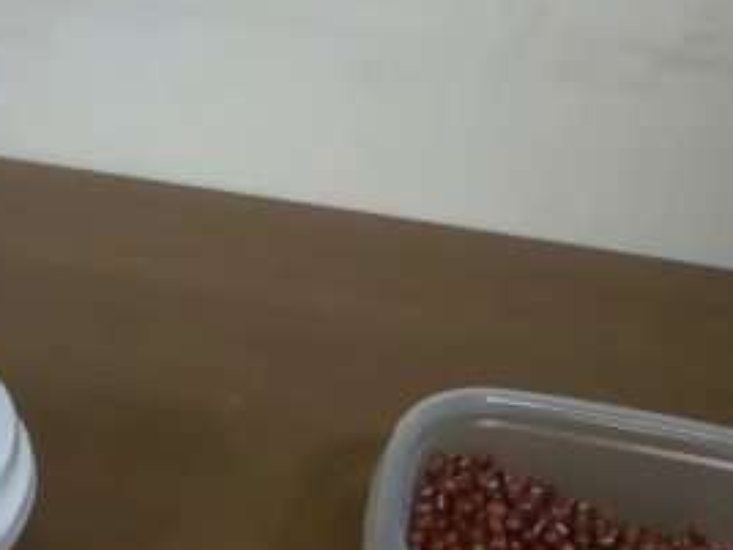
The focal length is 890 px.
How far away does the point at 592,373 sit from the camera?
47.7cm

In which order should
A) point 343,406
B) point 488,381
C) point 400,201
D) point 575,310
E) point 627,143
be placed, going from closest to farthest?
point 343,406 < point 488,381 < point 575,310 < point 627,143 < point 400,201

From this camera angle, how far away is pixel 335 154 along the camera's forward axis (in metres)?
0.62

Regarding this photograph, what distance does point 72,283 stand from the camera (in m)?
0.50

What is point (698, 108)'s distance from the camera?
56.7 cm

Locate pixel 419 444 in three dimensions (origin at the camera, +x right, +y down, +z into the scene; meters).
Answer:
(0.017, 0.056, 0.295)

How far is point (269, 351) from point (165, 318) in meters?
0.06

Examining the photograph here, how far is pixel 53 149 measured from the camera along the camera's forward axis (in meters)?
0.65

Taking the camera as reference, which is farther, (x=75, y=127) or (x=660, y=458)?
(x=75, y=127)

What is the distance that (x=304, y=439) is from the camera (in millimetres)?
400

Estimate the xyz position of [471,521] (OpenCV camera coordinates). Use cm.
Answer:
(3.4, 8.0, 28.9)

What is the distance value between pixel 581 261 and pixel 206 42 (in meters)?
0.29

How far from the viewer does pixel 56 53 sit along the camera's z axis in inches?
24.32

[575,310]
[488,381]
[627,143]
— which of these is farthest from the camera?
[627,143]

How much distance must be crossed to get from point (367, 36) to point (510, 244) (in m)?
0.17

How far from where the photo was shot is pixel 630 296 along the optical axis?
1.838ft

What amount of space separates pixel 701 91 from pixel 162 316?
35.5 cm

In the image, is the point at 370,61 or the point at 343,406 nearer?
the point at 343,406

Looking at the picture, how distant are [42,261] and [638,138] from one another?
381mm

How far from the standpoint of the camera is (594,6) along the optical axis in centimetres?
55.1

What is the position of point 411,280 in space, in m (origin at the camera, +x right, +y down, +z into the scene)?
(0.027, 0.004, 0.548)

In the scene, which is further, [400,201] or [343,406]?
[400,201]

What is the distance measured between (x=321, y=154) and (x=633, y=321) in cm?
23.5
